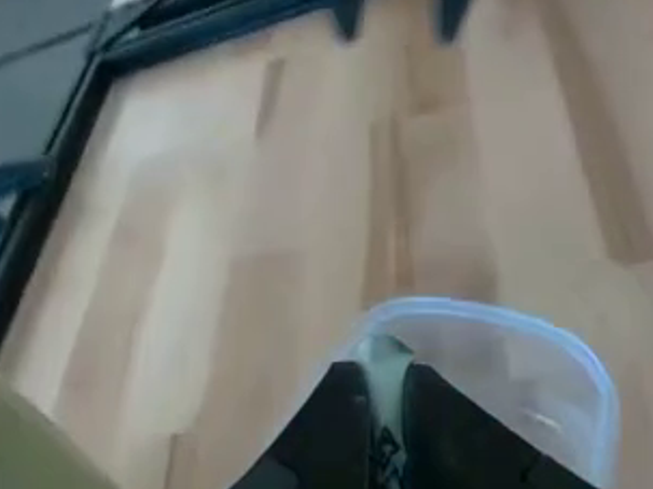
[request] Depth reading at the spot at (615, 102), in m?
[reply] 0.332 m
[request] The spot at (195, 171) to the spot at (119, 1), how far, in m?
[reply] 0.288 m
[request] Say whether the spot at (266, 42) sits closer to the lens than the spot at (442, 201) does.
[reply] no
